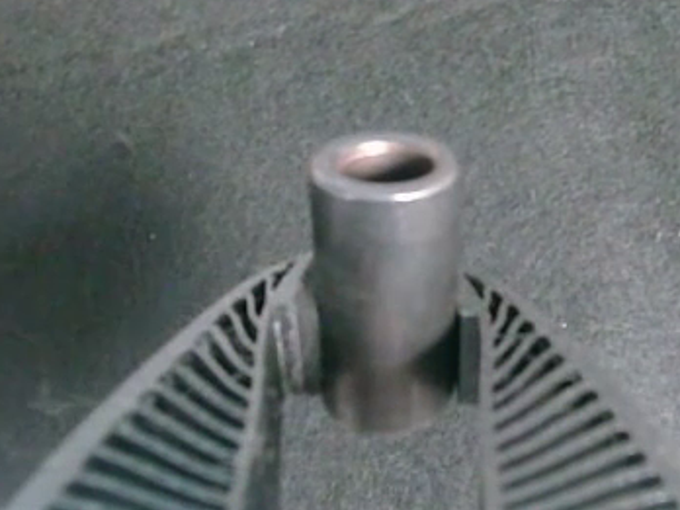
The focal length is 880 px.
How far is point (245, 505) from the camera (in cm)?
8.8
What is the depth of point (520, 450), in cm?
9.4
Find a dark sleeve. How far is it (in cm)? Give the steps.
Location: (385, 247)
Edges: (382, 432), (387, 134)
Size in the image = sqrt((387 - 382)^2 + (432 - 134)^2) = 298 px
Real size ≈ 4.2 cm
Depth = focal length * real size / size in the image = 880 * 4.2 / 298 = 12.4 cm
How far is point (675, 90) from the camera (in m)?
0.253
